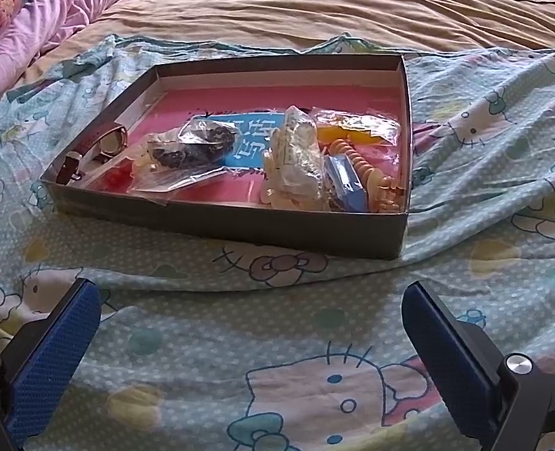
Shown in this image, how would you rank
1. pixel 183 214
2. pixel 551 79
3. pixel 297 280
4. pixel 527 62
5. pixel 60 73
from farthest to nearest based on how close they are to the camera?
1. pixel 60 73
2. pixel 527 62
3. pixel 551 79
4. pixel 183 214
5. pixel 297 280

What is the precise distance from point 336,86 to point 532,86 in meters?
0.221

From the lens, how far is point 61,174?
0.939 feet

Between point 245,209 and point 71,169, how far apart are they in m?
0.174

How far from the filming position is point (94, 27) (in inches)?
32.44

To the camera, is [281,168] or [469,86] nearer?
[281,168]

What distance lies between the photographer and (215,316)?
220 mm

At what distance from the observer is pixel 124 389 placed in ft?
0.610

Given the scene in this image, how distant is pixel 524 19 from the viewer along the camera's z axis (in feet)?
1.516

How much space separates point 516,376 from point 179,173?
0.844 feet

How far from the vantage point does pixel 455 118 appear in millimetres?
293

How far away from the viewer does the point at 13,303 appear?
0.777 ft

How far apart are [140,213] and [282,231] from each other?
0.361ft

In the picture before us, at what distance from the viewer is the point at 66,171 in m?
0.287

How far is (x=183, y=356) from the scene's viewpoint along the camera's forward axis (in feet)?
0.661

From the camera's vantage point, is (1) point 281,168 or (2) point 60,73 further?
(2) point 60,73

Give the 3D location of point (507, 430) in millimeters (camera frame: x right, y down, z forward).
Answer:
(42, 39, 52)

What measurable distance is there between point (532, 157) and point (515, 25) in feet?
1.203

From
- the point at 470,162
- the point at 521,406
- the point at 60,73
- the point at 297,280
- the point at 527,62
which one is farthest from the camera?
the point at 60,73

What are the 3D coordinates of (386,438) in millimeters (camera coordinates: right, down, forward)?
(48, 94, 139)

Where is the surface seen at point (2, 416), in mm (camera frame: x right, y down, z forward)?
(-56, 43, 55)

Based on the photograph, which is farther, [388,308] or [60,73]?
[60,73]

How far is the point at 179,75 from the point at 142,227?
0.234 m
